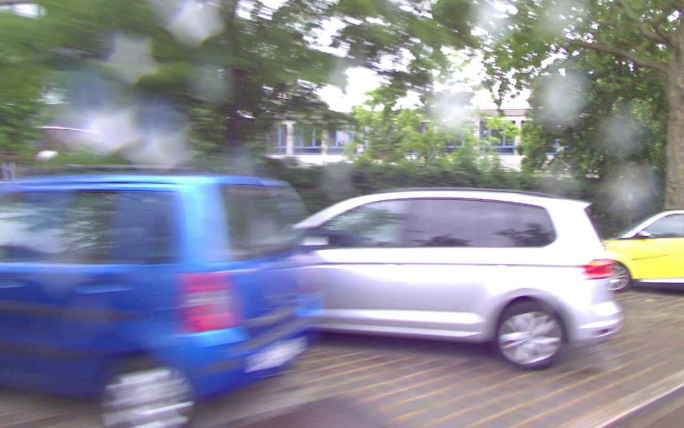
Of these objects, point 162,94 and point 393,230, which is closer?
point 393,230

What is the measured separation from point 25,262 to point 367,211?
150 inches

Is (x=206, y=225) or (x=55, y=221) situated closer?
(x=206, y=225)

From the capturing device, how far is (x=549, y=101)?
2027cm

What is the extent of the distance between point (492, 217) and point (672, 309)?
556cm

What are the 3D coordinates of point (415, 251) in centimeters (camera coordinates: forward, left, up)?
(506, -72, -35)

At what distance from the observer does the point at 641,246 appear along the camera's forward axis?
350 inches

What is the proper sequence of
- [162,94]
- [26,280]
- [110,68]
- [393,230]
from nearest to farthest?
[26,280], [393,230], [110,68], [162,94]

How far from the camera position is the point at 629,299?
27.1ft

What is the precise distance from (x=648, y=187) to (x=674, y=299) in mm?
15240

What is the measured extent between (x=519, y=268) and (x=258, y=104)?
20.0ft

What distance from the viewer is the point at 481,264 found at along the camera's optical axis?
15.8 ft

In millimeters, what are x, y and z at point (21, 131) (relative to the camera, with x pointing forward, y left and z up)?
(18022, 10310, 2578)

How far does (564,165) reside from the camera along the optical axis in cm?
1849

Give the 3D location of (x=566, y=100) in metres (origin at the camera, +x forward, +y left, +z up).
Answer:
(17.17, -7.62, 3.71)

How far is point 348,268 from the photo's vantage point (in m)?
5.22

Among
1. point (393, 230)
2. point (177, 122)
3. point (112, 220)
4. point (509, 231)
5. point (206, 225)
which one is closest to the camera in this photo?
point (206, 225)

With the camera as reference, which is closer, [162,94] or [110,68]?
[110,68]

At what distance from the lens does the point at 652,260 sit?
8822 millimetres

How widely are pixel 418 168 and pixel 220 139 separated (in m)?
4.29

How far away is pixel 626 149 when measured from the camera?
16727 mm

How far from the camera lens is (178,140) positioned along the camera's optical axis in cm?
924

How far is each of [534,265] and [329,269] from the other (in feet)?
6.50
